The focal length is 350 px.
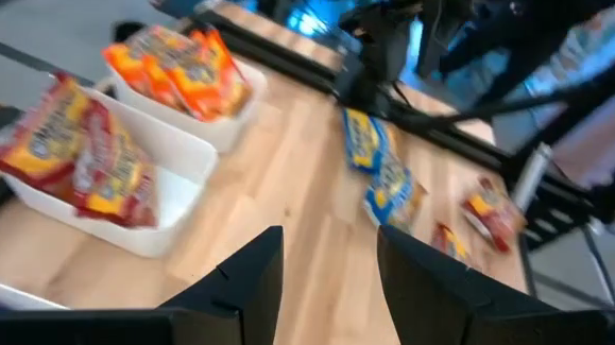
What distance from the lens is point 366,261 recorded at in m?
0.494

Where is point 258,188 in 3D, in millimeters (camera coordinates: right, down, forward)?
(-73, 24, 509)

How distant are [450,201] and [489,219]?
0.077 m

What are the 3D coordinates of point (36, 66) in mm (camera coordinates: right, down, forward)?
(-1156, -453, 1431)

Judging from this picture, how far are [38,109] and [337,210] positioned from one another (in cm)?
39.2

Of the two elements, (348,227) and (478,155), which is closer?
(348,227)

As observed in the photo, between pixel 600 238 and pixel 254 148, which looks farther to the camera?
pixel 600 238

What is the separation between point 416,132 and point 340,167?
24.2cm

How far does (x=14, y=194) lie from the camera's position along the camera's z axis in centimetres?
37.2

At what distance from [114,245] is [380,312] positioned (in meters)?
0.340

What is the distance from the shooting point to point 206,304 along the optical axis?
5.9 centimetres

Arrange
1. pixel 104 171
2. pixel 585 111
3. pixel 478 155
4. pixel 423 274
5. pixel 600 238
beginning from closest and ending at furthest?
pixel 423 274 → pixel 104 171 → pixel 585 111 → pixel 478 155 → pixel 600 238

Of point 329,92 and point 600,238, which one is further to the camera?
point 600,238

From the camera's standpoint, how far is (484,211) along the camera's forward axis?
60.0 cm

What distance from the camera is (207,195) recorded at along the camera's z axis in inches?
18.53

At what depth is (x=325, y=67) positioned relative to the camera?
0.747 meters

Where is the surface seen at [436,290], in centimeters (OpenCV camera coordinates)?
(2.6, 2.4, 6.9)

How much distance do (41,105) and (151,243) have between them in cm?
17.4

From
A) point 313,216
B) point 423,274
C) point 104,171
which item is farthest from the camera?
point 313,216

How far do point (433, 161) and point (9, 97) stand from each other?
1553mm

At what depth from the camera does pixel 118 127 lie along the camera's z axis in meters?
0.371

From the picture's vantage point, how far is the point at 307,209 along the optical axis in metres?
0.517

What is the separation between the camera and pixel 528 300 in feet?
0.201
